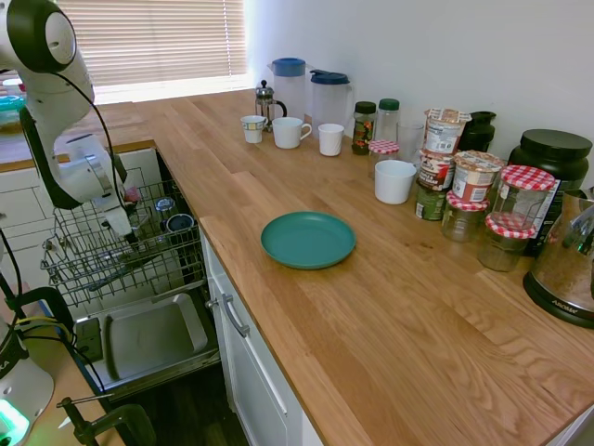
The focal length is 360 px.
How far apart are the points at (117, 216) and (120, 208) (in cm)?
2.1
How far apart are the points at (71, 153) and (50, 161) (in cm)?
14.2
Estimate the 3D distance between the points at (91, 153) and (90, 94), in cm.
19.0
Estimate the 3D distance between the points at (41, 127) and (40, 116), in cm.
2.4
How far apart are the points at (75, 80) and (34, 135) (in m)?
0.137
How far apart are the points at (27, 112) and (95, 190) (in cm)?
21.4
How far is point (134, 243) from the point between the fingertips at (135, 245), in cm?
1.8
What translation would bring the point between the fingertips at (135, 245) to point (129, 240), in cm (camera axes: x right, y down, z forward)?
-0.2, -1.8, -3.1
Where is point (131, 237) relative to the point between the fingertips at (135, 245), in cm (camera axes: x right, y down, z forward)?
0.4, -2.7, -3.3
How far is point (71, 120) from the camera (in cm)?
70.2
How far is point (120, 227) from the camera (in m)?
0.943
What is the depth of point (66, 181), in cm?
80.2
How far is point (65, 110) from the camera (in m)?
0.678
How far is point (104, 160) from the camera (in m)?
0.843
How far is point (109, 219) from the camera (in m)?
0.925
